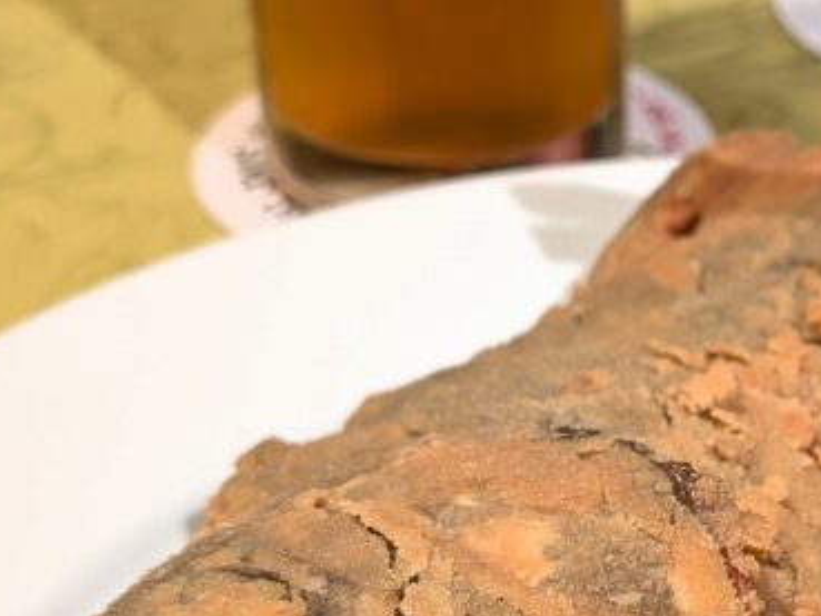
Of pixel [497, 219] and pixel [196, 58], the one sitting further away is pixel [196, 58].
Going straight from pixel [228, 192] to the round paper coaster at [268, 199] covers 0.8 centimeters.
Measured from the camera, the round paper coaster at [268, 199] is 54.5 centimeters away.
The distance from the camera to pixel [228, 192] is 54.6 centimeters.
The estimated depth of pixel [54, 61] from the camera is 58.8 centimeters.
